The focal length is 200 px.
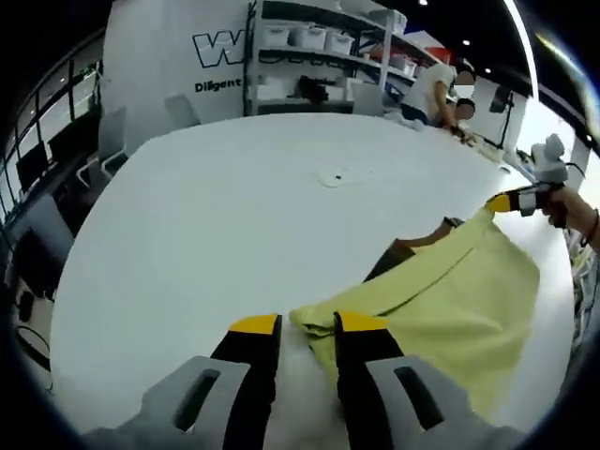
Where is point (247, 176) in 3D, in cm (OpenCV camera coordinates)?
(-9.0, -7.6, 30.2)

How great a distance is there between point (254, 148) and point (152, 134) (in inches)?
79.98

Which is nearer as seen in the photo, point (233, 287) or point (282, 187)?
point (233, 287)

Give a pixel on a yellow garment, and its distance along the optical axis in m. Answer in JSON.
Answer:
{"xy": [441, 301], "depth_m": 0.143}

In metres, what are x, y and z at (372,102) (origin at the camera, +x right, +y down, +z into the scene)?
(0.780, -1.400, 1.879)

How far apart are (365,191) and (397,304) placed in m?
0.184

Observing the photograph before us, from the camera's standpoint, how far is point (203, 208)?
9.28 inches

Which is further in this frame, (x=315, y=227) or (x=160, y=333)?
(x=315, y=227)

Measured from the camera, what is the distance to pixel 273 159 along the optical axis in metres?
0.356

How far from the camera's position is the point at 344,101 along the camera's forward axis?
6.054 feet

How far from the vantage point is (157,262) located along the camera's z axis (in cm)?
16.6

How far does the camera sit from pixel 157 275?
155 mm

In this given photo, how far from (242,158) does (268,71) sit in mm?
2237

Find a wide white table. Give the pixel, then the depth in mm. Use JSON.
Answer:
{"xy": [206, 216], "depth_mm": 226}

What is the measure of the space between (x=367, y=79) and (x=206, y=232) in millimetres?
3183

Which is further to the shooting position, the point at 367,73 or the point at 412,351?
the point at 367,73

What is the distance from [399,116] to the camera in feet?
2.836

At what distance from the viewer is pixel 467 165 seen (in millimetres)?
504

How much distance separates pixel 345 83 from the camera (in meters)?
1.821
